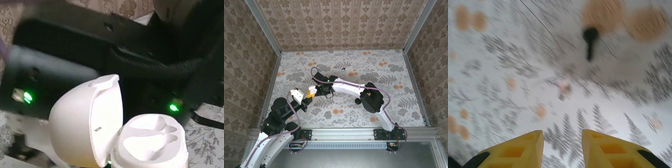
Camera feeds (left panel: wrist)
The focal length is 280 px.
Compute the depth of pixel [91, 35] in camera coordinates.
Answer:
roughly 14.9 cm
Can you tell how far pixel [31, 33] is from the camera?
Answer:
roughly 14.6 cm
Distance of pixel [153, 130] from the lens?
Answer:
roughly 8.4 cm
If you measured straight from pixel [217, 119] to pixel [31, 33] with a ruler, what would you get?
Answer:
roughly 41.4 cm
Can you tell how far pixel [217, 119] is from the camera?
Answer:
roughly 48.1 cm
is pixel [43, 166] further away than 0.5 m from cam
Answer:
no
